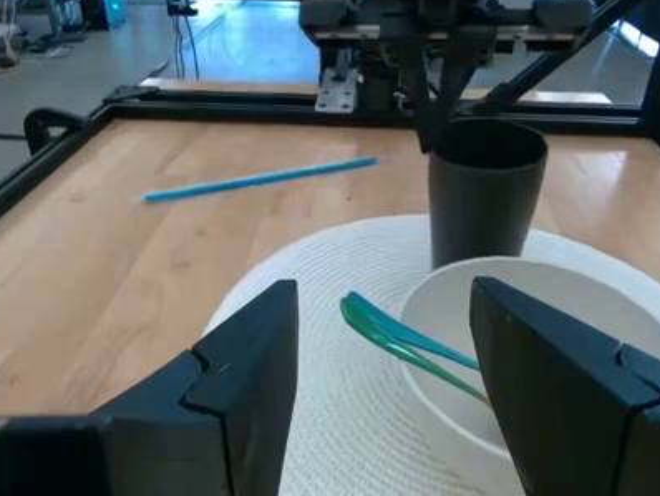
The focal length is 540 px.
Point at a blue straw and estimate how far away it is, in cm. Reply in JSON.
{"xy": [272, 178], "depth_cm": 58.5}
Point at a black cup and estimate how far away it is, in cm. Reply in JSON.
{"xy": [490, 153], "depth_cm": 38.5}
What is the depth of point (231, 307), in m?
0.404
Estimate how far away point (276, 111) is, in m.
0.722
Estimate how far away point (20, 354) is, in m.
0.363
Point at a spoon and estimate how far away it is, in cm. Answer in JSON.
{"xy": [357, 320], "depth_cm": 25.7}
